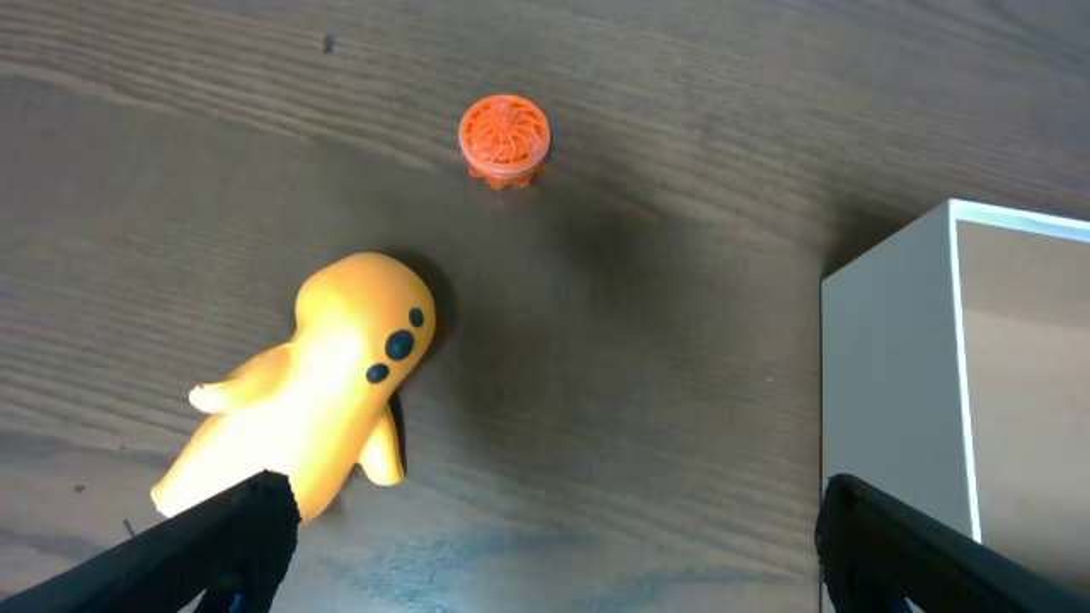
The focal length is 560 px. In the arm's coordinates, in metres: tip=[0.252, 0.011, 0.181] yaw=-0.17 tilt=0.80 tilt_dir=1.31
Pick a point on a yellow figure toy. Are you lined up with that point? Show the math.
Yellow figure toy: at (300, 423)
Going straight down, the gripper lands at: (511, 500)
Gap right in the picture ≈ -0.088 m
Gap up in the picture ≈ 0.029 m
Picture right, in the arm's axes = (cos(yaw), sin(yaw)) = (cos(-0.17), sin(-0.17)) = (0.986, -0.169)
Picture up, in the arm's axes = (-sin(yaw), cos(yaw)) = (0.169, 0.986)
Move = gap right × picture right + gap up × picture up = -0.088 × (0.986, -0.169) + 0.029 × (0.169, 0.986) = (-0.082, 0.043) m
New position = tip + move = (0.252, 0.011) + (-0.082, 0.043) = (0.170, 0.054) m
Length of the move = √((-0.082)² + 0.043²) = 0.093 m
Lined up (within 0.02 m)? 0.093 ≥ 0.02, so no
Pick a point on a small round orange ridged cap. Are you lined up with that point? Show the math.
Small round orange ridged cap: at (504, 135)
Going straight down, the gripper lands at: (511, 500)
Gap right in the picture ≈ -0.010 m
Gap up in the picture ≈ 0.194 m
Picture right, in the arm's axes = (cos(yaw), sin(yaw)) = (cos(-0.17), sin(-0.17)) = (0.986, -0.169)
Picture up, in the arm's axes = (-sin(yaw), cos(yaw)) = (0.169, 0.986)
Move = gap right × picture right + gap up × picture up = -0.010 × (0.986, -0.169) + 0.194 × (0.169, 0.986) = (0.023, 0.193) m
New position = tip + move = (0.252, 0.011) + (0.023, 0.193) = (0.275, 0.204) m
Length of the move = √(0.023² + 0.193²) = 0.194 m
Lined up (within 0.02 m)? 0.194 ≥ 0.02, so no
